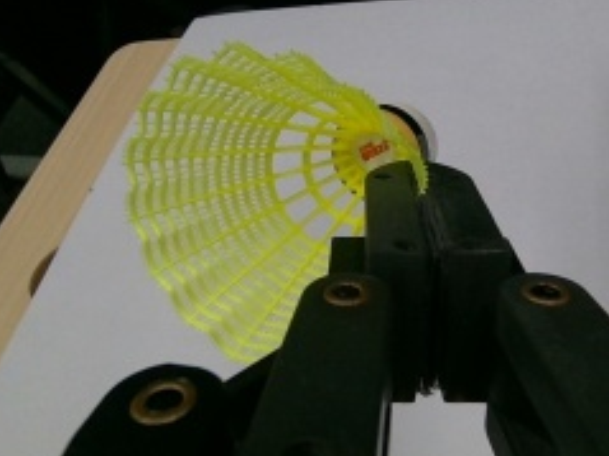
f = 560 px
Which of the point at <304, 352> and the point at <250, 240> is at the greater distance from the camera? Answer: point at <250, 240>
If you measured straight from the point at <250, 240> to the point at <480, 266> with a ruler, what would you get, in inches? Digits only. Answer: 3.4
What distance separates the point at <447, 253> from the camera, in inches? Digits only. Answer: 3.2
Camera-to-point at <197, 169> range, in inches? Digits only. Answer: 6.0
At what distance from the camera does the point at <294, 26> appear, in inches? Digits only. Answer: 17.8
How far away from the viewer does the point at <480, 266> sit, in inches? Digits only. Answer: 3.1
Give me the direct distance from the point at <442, 184> to the point at <304, 352>. [inches] Digits only. Answer: 2.4
